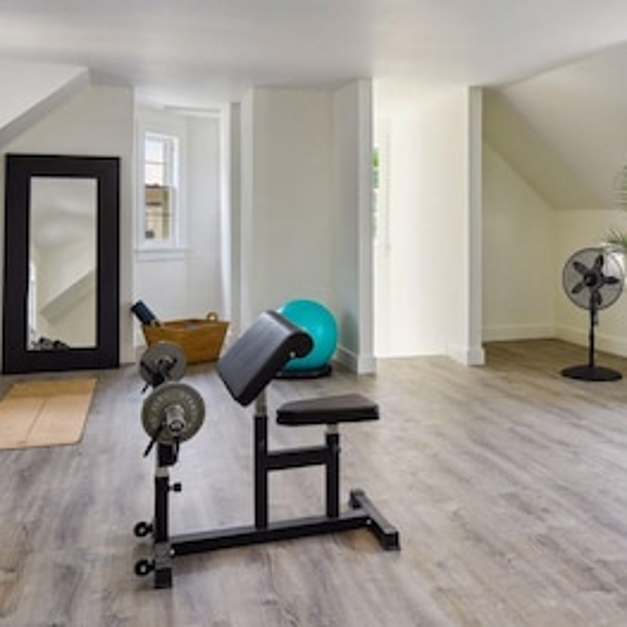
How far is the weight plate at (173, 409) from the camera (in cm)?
272.9
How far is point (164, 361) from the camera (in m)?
3.03
